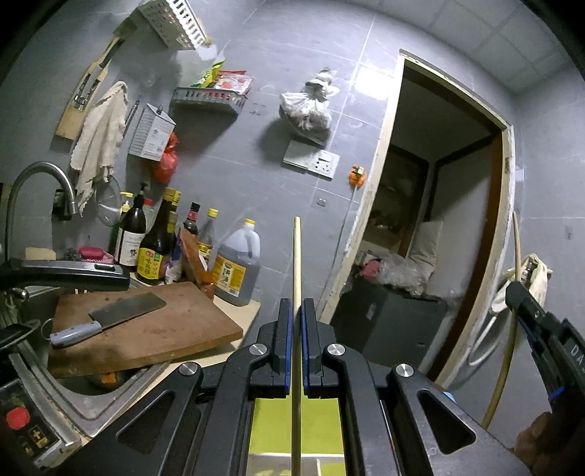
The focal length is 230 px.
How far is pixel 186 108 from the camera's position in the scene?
2.174ft

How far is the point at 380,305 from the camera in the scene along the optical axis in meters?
1.13

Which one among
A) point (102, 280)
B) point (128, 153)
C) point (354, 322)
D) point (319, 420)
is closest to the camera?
point (102, 280)

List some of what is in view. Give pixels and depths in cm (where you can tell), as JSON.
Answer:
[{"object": "sink", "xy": [73, 399]}, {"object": "cleaver", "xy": [109, 314], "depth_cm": 30.3}, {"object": "open doorway", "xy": [431, 238], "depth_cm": 151.0}, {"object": "wooden chopstick", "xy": [297, 256]}, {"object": "cutting board", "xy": [153, 329], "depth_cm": 32.3}]

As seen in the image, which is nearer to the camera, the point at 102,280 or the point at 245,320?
the point at 102,280

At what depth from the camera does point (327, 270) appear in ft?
2.40

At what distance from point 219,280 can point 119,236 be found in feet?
1.11

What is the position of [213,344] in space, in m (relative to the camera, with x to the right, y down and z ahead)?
(-0.141, 0.170, 0.350)

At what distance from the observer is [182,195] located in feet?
2.33

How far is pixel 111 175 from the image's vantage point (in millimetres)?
473

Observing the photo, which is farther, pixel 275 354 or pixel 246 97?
pixel 246 97

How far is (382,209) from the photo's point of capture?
1.99m

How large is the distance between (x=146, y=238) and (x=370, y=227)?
1.87 m

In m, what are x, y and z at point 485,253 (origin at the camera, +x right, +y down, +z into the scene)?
(0.920, 0.028, 0.791)

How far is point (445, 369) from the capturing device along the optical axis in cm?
78.5

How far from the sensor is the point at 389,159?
1.94 metres

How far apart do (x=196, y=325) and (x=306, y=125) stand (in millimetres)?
608

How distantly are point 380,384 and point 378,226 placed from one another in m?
2.10
